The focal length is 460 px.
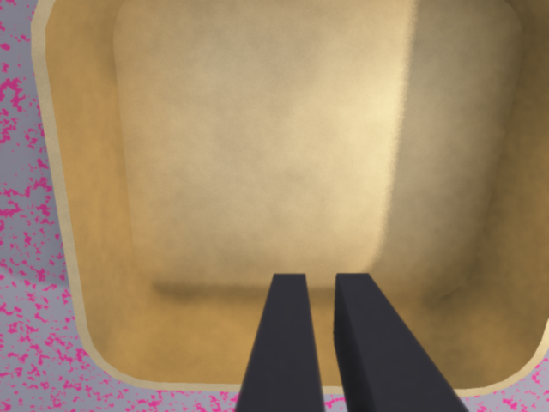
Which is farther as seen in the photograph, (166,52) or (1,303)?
(1,303)

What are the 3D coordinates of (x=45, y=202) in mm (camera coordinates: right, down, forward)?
(-149, -2, 297)

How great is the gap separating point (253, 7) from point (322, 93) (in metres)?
0.060

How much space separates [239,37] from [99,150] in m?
0.099

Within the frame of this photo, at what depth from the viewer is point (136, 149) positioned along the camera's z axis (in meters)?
0.280

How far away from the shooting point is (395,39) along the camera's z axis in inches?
10.08

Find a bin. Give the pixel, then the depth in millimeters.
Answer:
(298, 176), 287 millimeters

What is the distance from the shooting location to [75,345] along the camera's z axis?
34.2cm

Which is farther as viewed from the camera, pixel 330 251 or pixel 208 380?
pixel 330 251

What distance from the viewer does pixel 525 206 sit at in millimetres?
253

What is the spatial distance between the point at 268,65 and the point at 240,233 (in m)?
0.109

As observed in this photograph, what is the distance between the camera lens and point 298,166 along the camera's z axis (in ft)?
0.934

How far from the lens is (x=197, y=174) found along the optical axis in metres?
0.287

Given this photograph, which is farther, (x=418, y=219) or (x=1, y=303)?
(x=1, y=303)

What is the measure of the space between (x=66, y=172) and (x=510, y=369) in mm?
246

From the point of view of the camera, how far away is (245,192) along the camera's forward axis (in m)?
0.291

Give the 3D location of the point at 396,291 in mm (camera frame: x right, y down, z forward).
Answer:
(86, 60, 320)

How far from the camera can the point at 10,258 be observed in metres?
0.313
